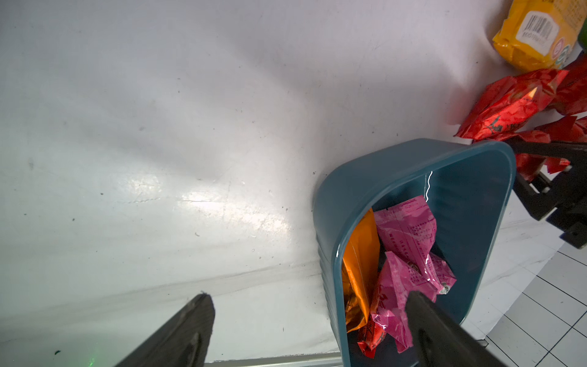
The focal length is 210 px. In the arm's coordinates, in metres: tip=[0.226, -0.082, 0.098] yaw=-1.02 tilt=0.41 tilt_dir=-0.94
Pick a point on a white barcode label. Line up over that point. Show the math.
White barcode label: pixel (539, 28)
Spot straight below the gripper: (257, 210)
Error right in the picture ≈ 0.221 m
Error up in the picture ≈ 0.120 m
Picture right, in the arm's axes = (cos(yaw), sin(yaw)) = (cos(-1.02), sin(-1.02)) = (0.523, -0.852)
Picture up, in the arm's axes = (-sin(yaw), cos(yaw)) = (0.852, 0.523)
Move = error right * picture right + error up * picture up = 0.221 * (0.523, -0.852) + 0.120 * (0.852, 0.523) = (0.218, -0.126) m
New position = tip + move = (0.226, -0.082) + (0.218, -0.126) = (0.444, -0.208) m
Length of the move = sqrt(0.218^2 + (-0.126)^2) = 0.252 m
Lined up to begin with (within 0.02 m)? 0.252 >= 0.02, so no
